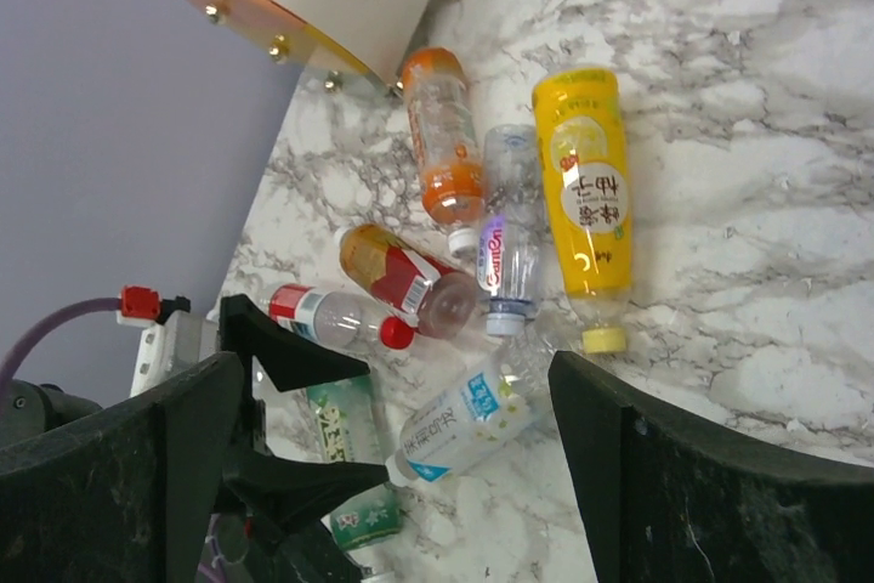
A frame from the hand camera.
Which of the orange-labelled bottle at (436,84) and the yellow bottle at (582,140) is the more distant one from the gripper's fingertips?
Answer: orange-labelled bottle
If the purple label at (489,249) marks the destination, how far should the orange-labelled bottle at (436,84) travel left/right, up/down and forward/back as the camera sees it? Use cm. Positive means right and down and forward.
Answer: (4.1, 16.8, -7.8)
